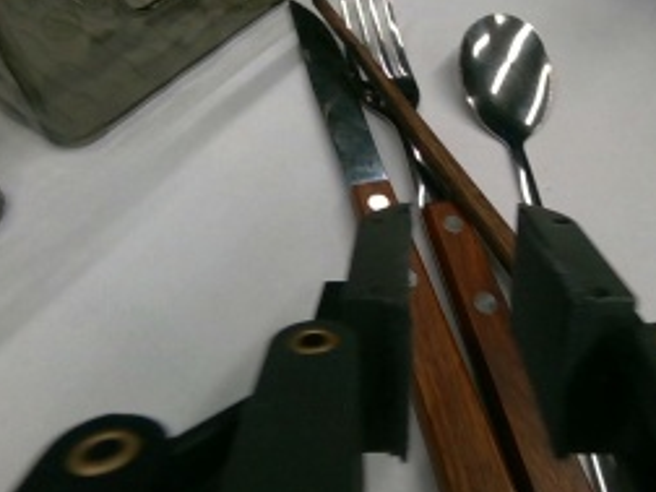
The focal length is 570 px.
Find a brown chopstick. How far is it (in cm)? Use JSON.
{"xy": [410, 126], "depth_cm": 19.0}
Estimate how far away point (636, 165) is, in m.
0.199
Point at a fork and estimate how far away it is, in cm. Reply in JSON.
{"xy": [376, 27], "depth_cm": 23.4}
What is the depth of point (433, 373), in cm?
13.7
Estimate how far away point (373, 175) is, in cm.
17.8
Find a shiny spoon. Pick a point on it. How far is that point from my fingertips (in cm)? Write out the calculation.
Where the fingertips would meet: pixel (465, 248), depth ~ 11.2 cm
Shiny spoon: pixel (506, 66), depth ~ 20.7 cm
Ahead = object depth - fingertip depth = 20.7 - 11.2 = 9.5 cm
Right of the fingertips ~ 2.4 cm
Down from the fingertips ~ -6.1 cm
Total distance = sqrt(ahead**2 + right**2 + down**2) = sqrt(9.5**2 + 2.4**2 + (-6.1)**2) = 11.5 cm
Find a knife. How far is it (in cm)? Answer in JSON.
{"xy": [350, 144], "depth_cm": 18.7}
